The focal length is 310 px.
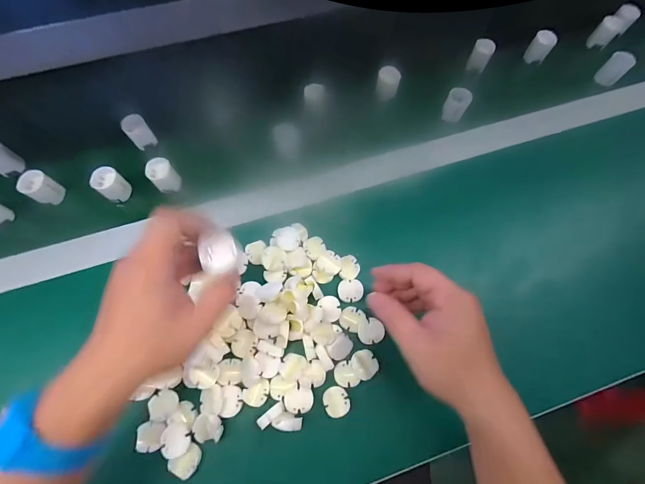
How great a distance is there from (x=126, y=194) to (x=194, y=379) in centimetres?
25.2

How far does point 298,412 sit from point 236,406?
0.060 m

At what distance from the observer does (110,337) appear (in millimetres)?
205

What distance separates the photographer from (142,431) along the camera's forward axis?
0.299 meters

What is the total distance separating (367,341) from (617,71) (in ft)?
1.762

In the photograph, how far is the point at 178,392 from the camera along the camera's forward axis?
1.029 feet

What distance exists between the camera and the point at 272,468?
0.345 metres

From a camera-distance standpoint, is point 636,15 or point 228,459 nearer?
point 228,459

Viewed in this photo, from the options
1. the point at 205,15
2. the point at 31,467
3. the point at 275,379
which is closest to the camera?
the point at 31,467

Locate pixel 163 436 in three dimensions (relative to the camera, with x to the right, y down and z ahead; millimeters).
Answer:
(-148, 181, 293)

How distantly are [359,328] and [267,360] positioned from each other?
3.96 inches

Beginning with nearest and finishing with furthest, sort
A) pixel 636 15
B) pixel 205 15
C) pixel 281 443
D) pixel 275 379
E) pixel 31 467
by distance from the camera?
pixel 31 467
pixel 275 379
pixel 281 443
pixel 636 15
pixel 205 15

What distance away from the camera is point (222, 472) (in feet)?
1.088

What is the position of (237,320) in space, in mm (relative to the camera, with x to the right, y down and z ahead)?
(-90, 83, 331)

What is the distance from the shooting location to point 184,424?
0.300m

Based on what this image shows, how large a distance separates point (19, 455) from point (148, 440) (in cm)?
12.2

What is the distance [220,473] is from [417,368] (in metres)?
0.245

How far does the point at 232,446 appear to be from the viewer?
34.0 centimetres

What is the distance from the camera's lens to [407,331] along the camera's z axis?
0.858 ft

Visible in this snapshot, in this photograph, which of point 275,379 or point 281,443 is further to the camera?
point 281,443

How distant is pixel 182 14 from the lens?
23.44 inches

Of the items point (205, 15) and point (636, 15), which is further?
point (205, 15)

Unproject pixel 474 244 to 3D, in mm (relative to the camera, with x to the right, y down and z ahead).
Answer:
(392, 7, 809)
